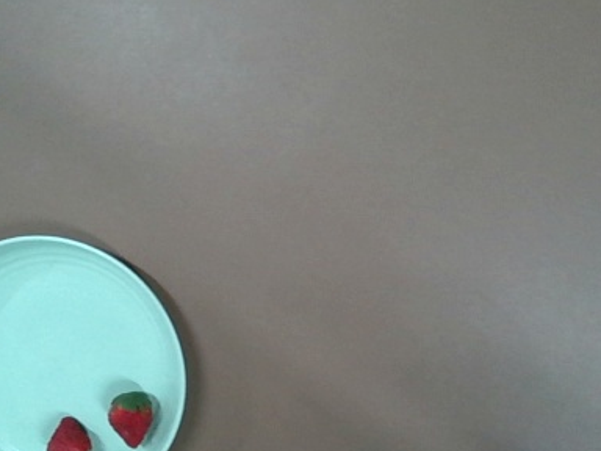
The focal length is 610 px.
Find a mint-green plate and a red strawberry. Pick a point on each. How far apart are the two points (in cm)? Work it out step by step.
Mint-green plate: at (39, 328), depth: about 44.4 cm
Red strawberry: at (129, 414), depth: about 42.4 cm
Offset in the image plane: about 9.1 cm
Depth offset = 44.4 - 42.4 = 2.0 cm
Straight-line distance = sqrt(offset in the image plane^2 + depth offset^2) = sqrt(9.1^2 + 2.0^2) = 9.3 cm
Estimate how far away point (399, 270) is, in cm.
41.8
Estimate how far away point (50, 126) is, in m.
0.42
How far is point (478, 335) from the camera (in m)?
0.42
